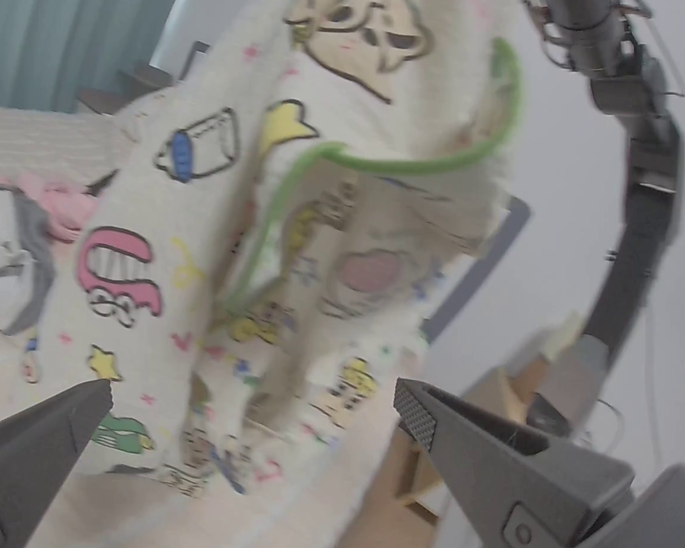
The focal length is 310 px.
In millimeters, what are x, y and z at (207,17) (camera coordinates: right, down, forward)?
(-549, -1176, 1009)

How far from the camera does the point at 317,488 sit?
37.4 centimetres

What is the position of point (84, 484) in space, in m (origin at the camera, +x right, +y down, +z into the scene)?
(-0.228, 0.221, 0.201)

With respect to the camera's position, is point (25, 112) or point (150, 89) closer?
point (25, 112)

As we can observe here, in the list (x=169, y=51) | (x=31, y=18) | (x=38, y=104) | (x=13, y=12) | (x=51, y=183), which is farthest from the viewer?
(x=169, y=51)

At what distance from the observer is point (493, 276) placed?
882mm

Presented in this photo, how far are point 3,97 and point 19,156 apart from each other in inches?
28.66

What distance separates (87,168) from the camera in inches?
22.85

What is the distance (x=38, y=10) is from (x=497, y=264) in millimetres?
1871

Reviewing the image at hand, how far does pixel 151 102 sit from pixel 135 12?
65.7 cm

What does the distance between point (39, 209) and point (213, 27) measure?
1.24 metres

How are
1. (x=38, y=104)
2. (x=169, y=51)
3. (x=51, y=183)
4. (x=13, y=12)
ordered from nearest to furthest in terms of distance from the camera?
(x=51, y=183), (x=13, y=12), (x=38, y=104), (x=169, y=51)

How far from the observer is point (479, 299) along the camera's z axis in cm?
91.0

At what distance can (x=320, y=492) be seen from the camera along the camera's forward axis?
372 mm

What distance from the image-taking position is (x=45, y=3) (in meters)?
0.52

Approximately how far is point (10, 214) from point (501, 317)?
1156 mm

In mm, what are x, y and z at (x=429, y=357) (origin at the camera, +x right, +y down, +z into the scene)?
(283, 267, 1006)

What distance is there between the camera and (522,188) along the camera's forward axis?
0.81m

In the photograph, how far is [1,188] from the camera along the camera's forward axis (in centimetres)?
27.2

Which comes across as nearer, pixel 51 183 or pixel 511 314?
pixel 51 183

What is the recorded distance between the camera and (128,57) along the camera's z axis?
1072mm

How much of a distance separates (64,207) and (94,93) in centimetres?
128.0

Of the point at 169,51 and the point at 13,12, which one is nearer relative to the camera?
the point at 13,12
